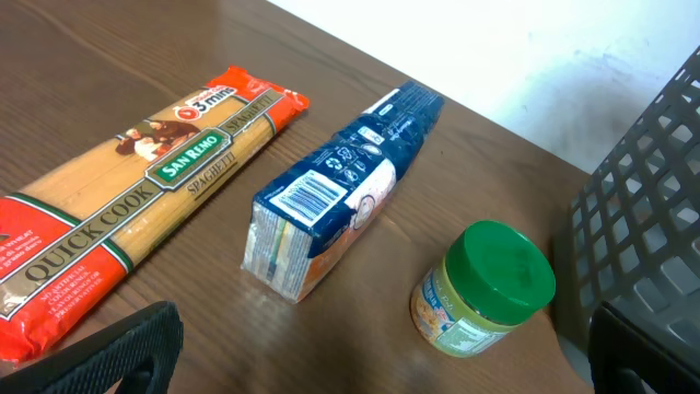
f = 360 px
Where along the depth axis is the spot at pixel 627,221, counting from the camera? Roughly 10.6 in.
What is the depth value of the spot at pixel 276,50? Roughly 20.0 in.
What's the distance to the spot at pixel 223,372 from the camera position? 8.1 in from the camera.
